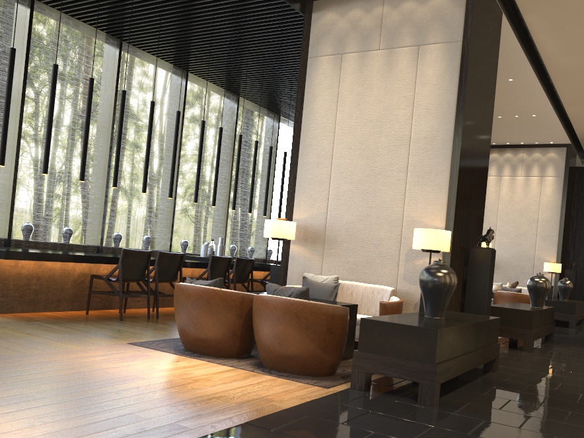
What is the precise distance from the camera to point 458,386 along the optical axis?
4.59 m

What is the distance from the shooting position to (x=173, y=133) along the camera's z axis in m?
10.4

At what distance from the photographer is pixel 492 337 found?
5.30 meters

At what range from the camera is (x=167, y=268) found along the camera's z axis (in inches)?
289

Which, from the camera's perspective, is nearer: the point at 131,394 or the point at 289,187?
the point at 131,394

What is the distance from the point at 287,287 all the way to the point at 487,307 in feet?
9.91

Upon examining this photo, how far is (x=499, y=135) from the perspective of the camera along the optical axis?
1383 centimetres

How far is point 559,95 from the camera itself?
11100mm

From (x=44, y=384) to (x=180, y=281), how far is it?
399 cm

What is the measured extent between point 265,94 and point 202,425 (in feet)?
29.6

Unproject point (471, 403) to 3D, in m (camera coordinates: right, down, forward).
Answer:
(1.26, 1.30, 4.03)

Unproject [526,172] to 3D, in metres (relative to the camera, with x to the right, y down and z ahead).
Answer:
(5.76, -1.14, 14.38)

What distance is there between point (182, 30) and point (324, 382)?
5.97 metres

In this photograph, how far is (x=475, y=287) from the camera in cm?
650

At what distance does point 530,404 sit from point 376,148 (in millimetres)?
3444

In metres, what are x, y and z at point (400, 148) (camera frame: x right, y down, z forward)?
(1.21, -0.79, 6.61)

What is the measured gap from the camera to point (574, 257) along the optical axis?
1633 cm

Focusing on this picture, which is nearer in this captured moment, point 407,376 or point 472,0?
point 407,376

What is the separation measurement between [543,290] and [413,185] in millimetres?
2928

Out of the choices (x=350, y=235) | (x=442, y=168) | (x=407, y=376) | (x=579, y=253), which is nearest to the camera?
(x=407, y=376)

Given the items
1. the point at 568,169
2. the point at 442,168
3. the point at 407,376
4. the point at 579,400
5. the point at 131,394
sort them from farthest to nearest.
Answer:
the point at 568,169 > the point at 442,168 > the point at 579,400 > the point at 407,376 > the point at 131,394

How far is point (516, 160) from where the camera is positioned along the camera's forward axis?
47.7 feet

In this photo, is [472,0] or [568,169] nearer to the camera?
[472,0]
